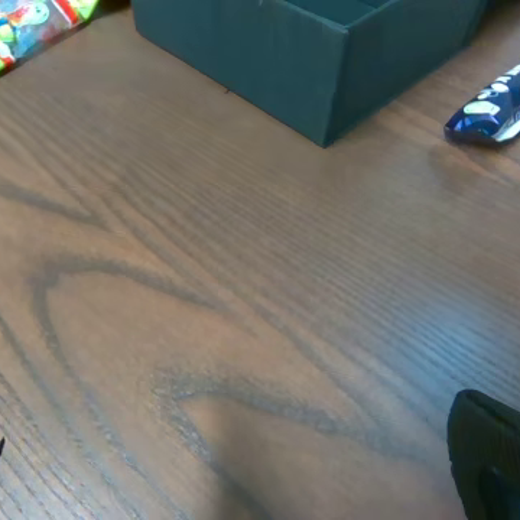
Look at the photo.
Q: Right or left: which way to slide the gripper toward the blue packet at (x=488, y=122)?
A: Right.
Q: Looking at the wrist camera feed, what's the up/down separation between the blue packet at (x=488, y=122) and the gripper's pointing line? [m] Round it.
A: About 0.03 metres up.
Q: Forward distance along the gripper's pointing direction, fingertips to the blue packet at (x=488, y=122)? [m] Round it.
A: About 0.22 metres along the axis.
